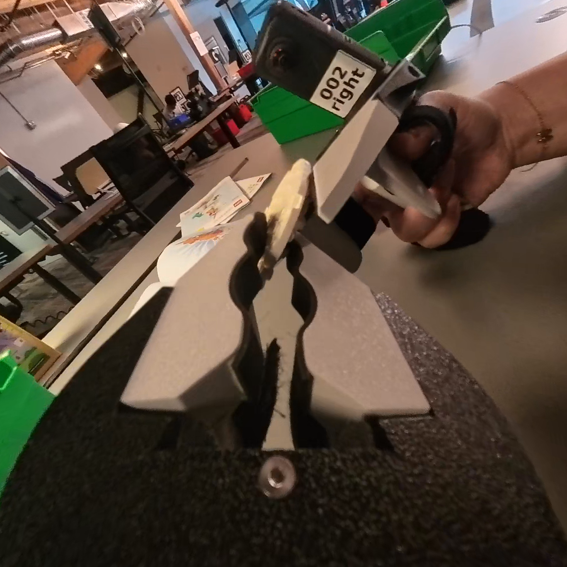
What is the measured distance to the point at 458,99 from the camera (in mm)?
176

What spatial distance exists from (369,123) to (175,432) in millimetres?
121

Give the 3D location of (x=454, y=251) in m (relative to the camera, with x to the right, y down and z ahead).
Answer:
(0.114, -0.023, 0.212)

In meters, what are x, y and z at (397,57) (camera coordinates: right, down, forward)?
(0.148, -0.299, 0.392)

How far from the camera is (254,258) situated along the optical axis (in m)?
0.109

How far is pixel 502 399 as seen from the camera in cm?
14.4

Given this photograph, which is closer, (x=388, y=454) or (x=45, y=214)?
(x=388, y=454)

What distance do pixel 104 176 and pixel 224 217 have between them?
250.9 centimetres

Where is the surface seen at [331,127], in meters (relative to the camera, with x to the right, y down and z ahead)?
(0.083, -0.280, 0.535)

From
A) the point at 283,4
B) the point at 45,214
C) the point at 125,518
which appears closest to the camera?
the point at 125,518

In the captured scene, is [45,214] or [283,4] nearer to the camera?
[283,4]

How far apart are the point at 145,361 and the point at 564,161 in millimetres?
289

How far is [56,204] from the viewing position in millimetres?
4330

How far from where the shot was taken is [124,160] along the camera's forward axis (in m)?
1.888

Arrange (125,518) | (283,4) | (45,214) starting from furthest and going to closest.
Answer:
(45,214) → (283,4) → (125,518)

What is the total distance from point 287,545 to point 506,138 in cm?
23.6

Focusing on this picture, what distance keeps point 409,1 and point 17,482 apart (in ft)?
2.350

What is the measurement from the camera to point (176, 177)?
2.222 meters

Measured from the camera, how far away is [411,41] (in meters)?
0.528

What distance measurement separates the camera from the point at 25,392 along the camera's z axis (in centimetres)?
20.0

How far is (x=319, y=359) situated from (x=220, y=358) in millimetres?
23

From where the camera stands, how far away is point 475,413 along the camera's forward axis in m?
0.066
